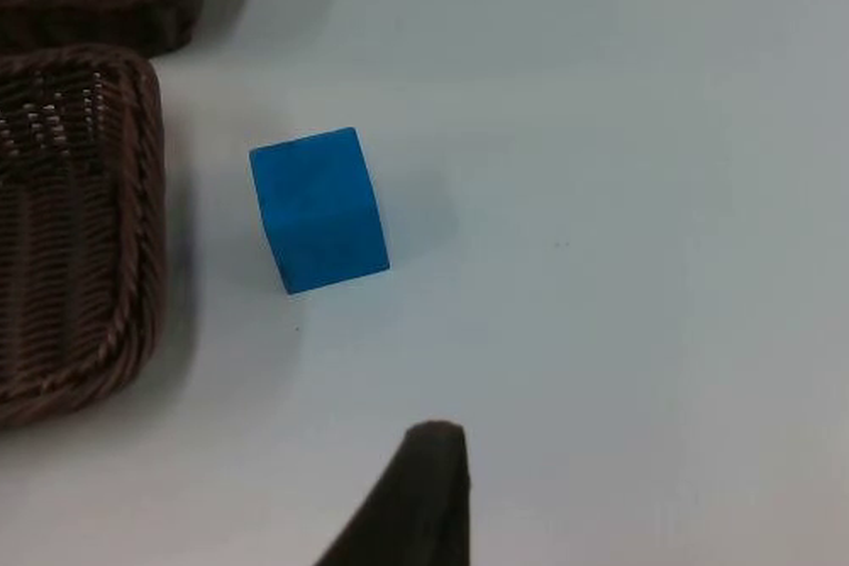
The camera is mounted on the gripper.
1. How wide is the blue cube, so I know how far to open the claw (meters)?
0.048
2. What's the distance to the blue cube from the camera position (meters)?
0.442
